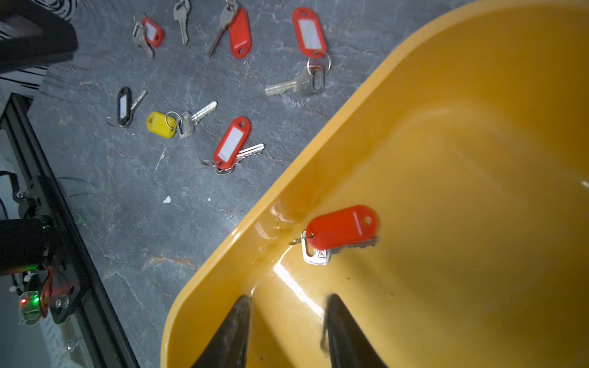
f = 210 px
1. After turning the image a quarter turn clockwise, would the red-tagged key near (305, 19) sit below or above the yellow-tagged key near (158, 127)?
Below.
2. If the robot grabbed the yellow-tagged key near (158, 127) when it meant to grab the red key near (348, 226), did it err to the right or left?
Left.
3. If a grayscale depth render shows close things white and distant things black, which would be blacker, the yellow-tagged key near (158, 127) or the red key near (348, 226)?
The yellow-tagged key.
4. Suppose the photo is turned upside down. Does the red key near (348, 226) end up nearer the top than the yellow-tagged key near (158, 127)?
Yes.
